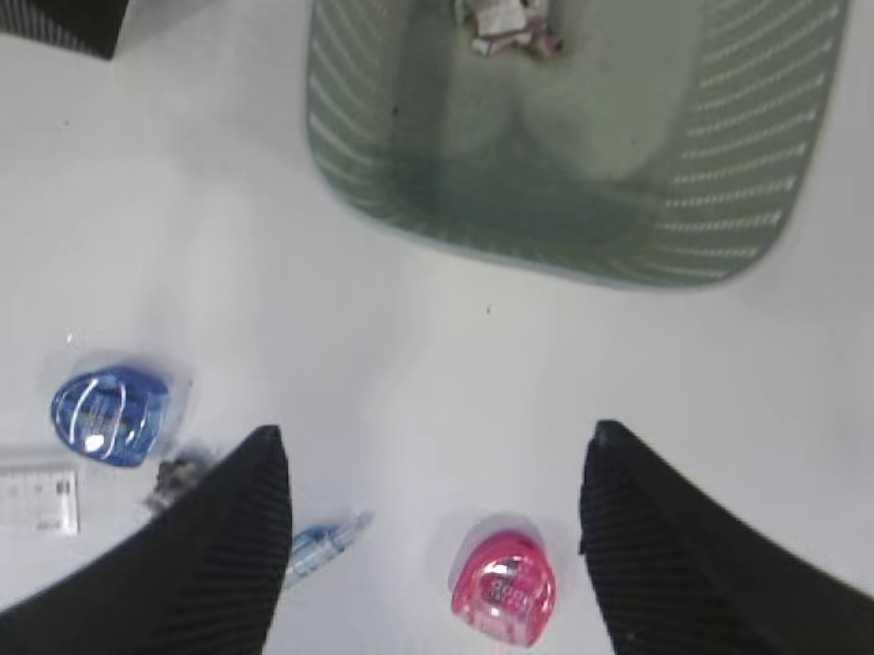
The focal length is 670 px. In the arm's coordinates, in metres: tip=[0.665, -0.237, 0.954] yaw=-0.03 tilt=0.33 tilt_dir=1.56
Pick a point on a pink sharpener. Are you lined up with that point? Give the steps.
Pink sharpener: pixel (505, 587)
Where the gripper would land: (428, 327)
Offset right in the image ≈ 0.030 m
Offset up in the image ≈ -0.101 m
Image right, in the arm's axes = (cos(yaw), sin(yaw)) = (cos(-0.03), sin(-0.03)) = (1.000, -0.030)
Image up, in the arm's axes = (-sin(yaw), cos(yaw)) = (0.030, 1.000)
Move = offset right × image right + offset up × image up = 0.030 × (1.000, -0.030) + (-0.101) × (0.030, 1.000) = (0.027, -0.102) m
Goal = tip + move = (0.665, -0.237) + (0.027, -0.102) = (0.692, -0.339) m
Length of the move = √(0.027² + (-0.102)²) = 0.106 m
Lined up (within 0.02 m)? 0.106 ≥ 0.02, so no
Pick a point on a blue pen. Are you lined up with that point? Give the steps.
Blue pen: pixel (317, 545)
Where the gripper would land: (428, 327)
Offset right in the image ≈ -0.045 m
Offset up in the image ≈ -0.087 m
Image right, in the arm's axes = (cos(yaw), sin(yaw)) = (cos(-0.03), sin(-0.03)) = (1.000, -0.030)
Image up, in the arm's axes = (-sin(yaw), cos(yaw)) = (0.030, 1.000)
Move = offset right × image right + offset up × image up = -0.045 × (1.000, -0.030) + (-0.087) × (0.030, 1.000) = (-0.048, -0.086) m
Goal = tip + move = (0.665, -0.237) + (-0.048, -0.086) = (0.617, -0.323) m
Length of the move = √((-0.048)² + (-0.086)²) = 0.098 m
Lined up (within 0.02 m)? 0.098 ≥ 0.02, so no
